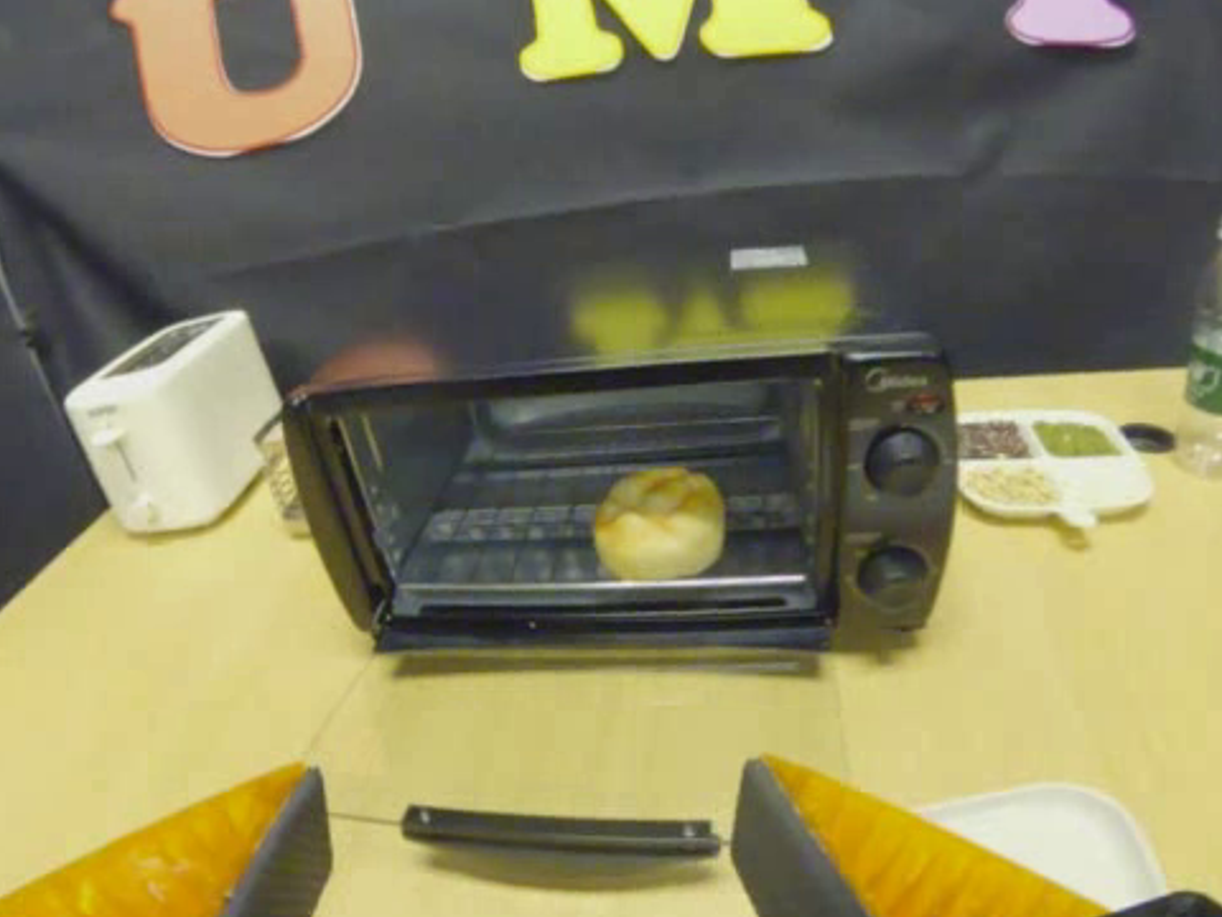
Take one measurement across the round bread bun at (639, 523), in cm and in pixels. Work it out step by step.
True span ≈ 7.5 cm
Edges: (594, 523), (724, 523)
Apparent span = 724 - 594 = 130 px
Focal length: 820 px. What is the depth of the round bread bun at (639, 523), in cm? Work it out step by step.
Distance from the camera = focal length × true span / apparent span = 820 × 7.5 / 130 = 47.3 cm
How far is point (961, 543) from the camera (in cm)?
49.3
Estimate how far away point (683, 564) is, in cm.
45.3
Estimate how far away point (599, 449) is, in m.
0.612
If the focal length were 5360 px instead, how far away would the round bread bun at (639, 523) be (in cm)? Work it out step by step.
Distance from the camera = focal length × true span / apparent span = 5360 × 7.5 / 130 = 309.2 cm
